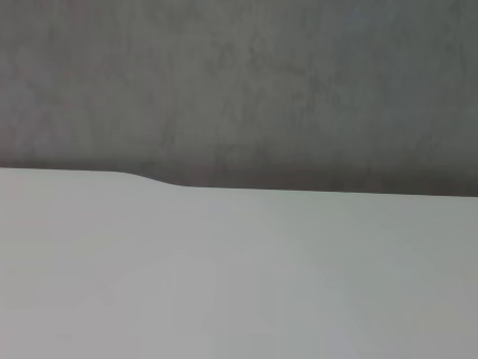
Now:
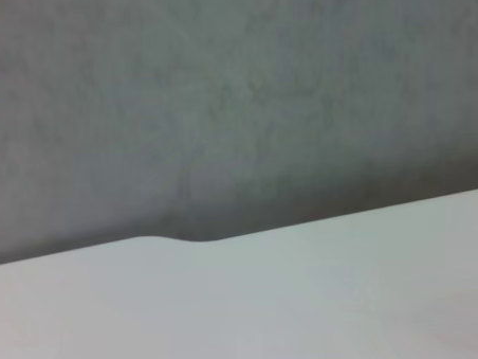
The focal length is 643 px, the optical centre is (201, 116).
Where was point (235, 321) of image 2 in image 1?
[203, 240]
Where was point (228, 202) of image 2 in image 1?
[205, 161]
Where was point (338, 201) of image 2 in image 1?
[304, 186]
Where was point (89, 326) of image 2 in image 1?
[63, 221]
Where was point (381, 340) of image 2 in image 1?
[337, 274]
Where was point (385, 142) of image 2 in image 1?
[356, 137]
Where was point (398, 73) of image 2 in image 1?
[379, 73]
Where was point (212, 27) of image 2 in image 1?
out of view
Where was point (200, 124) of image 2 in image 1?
[197, 76]
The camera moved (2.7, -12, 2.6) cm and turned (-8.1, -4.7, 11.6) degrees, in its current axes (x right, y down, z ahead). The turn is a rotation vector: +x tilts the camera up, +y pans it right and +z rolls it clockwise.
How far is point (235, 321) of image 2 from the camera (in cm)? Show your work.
Same point in image 1: (203, 240)
Lens distortion: small
Corrected for the turn = (203, 240) rotated by (8.1, 4.7, -11.6) degrees = (271, 140)
Parallax in y = 140 - 321 = -181 px
Pixels from centre = 140 - 116 = 24 px
Depth = (focal length * move down - pixels from centre * move ahead) / parallax = (643 * (-12) - 24 * 2.6) / (-181) = (-7716 - 62.4) / (-181) = -7778.4 / (-181) = 43.0 cm
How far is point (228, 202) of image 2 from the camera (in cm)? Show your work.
Same point in image 1: (205, 161)
Lens distortion: small
Corrected for the turn = (205, 161) rotated by (8.1, 4.7, -11.6) degrees = (257, 63)
Parallax in y = 63 - 202 = -139 px
Pixels from centre = 63 - 116 = -53 px
Depth = (focal length * move down - pixels from centre * move ahead) / parallax = (643 * (-12) - (-53) * 2.6) / (-139) = (-7716 - (-137.8)) / (-139) = -7578.2 / (-139) = 54.5 cm
